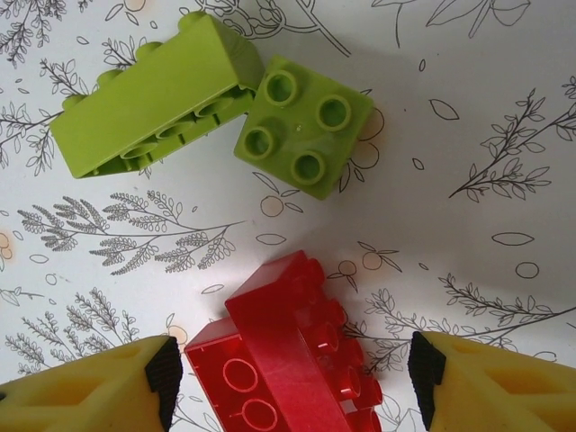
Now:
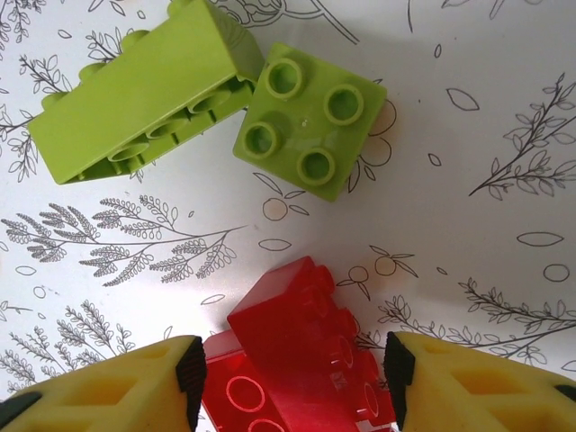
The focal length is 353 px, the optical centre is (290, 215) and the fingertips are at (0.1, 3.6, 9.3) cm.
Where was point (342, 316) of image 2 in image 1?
[331, 305]
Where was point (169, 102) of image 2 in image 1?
[177, 107]
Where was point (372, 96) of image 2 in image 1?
[359, 106]
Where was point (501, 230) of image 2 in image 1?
[478, 230]
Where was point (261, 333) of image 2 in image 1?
[255, 318]
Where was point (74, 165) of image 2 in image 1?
[89, 161]
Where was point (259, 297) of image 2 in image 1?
[254, 286]
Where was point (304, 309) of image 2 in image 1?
[295, 297]
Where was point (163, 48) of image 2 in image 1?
[173, 58]
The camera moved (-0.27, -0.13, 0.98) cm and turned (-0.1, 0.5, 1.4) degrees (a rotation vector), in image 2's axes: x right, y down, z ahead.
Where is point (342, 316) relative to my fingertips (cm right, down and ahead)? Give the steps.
Match in image 1: (331, 305)
Lens distortion: small
With the camera's turn undone = (331, 305) rotated by (0.1, -0.5, -1.4) degrees = (330, 303)
Shift in y = 303 − 316 = -13 px
Pixels from centre = 303 − 215 = 88 px
Depth = (focal length × move down − pixels from centre × move ahead) ÷ shift = (353 × (-0.13) − 88 × 0.98) ÷ (-13) = (-45.89 − 86.24) ÷ (-13) = -132.13 ÷ (-13) = 10.2 cm
Right of the camera = (x − centre x) × depth ÷ focal length = (342 − 290) × 10.2 ÷ 353 = 1.5 cm
Down from the camera = (y − centre y) × depth ÷ focal length = (316 − 215) × 10.2 ÷ 353 = 2.9 cm
Offset = (right, down, depth) − fingertips = (1.5, 2.9, 10.2) − (0.1, 3.6, 9.3) = (1.4, -0.7, 0.9) cm
Between the fingers? maybe
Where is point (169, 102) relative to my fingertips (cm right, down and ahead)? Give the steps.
Match in image 1: (177, 107)
Lens distortion: small
With the camera's turn undone = (177, 107) rotated by (0.1, -0.5, -1.4) degrees = (171, 109)
Shift in y = 109 − 102 = 7 px, too small to triangulate
Depth by eye ≈ 8.5 cm
Right of the camera = (x − centre x) × depth ÷ focal length = (169 − 290) × 8.5 ÷ 353 = -2.9 cm
Down from the camera = (y − centre y) × depth ÷ focal length = (102 − 215) × 8.5 ÷ 353 = -2.7 cm
Offset = (right, down, depth) − fingertips = (-2.9, -2.7, 8.5) − (0.1, 3.6, 9.3) = (-3.0, -6.3, -0.8) cm
Between the fingers? no
